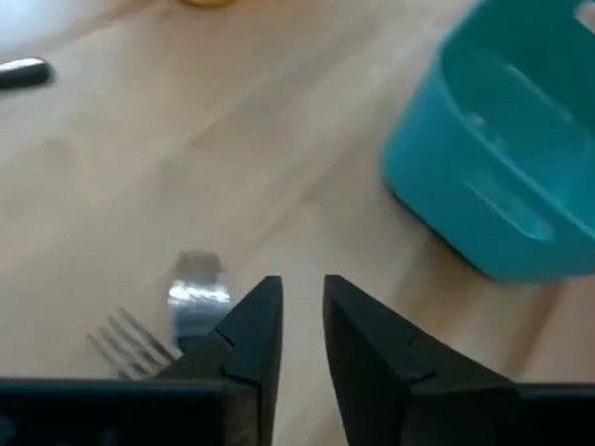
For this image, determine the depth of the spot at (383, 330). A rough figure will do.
8 cm
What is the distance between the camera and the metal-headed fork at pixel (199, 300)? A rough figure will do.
19 cm
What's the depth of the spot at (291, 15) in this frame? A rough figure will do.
29 cm
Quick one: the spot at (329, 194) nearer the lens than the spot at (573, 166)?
yes
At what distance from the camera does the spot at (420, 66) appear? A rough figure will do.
32 cm
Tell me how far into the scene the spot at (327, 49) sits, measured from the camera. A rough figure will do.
29 cm
